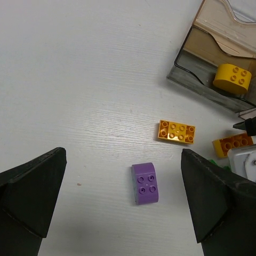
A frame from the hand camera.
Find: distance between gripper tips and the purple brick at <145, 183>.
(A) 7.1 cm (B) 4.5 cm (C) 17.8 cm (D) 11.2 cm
C
